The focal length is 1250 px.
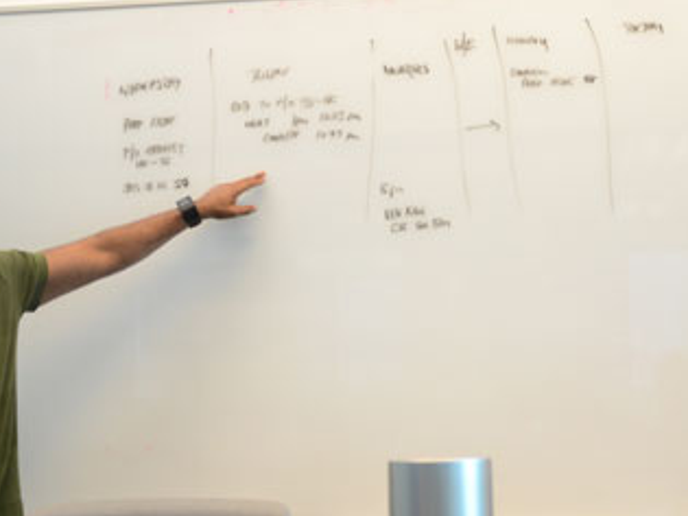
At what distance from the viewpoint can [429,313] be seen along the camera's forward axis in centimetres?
313

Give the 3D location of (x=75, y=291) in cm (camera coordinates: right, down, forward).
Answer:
(-69, 9, 327)

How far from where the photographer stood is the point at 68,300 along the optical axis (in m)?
3.28

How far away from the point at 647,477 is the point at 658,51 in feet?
3.49

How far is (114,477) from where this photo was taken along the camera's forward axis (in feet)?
10.5

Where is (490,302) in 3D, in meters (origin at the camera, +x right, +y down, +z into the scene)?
(0.37, 0.11, 3.10)

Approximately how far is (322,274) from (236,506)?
3.59ft

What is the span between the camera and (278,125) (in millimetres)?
3238

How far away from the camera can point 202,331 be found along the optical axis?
3.21 metres

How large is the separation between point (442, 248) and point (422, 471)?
7.01ft

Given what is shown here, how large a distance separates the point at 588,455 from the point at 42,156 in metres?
1.60

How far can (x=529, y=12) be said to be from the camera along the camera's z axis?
124 inches

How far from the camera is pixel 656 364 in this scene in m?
3.03

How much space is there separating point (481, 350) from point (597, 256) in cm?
37

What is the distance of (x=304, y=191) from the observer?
10.5 feet

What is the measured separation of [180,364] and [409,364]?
59 cm

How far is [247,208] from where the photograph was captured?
3186 mm

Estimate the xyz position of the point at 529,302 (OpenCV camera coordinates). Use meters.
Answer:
(0.46, 0.11, 3.09)
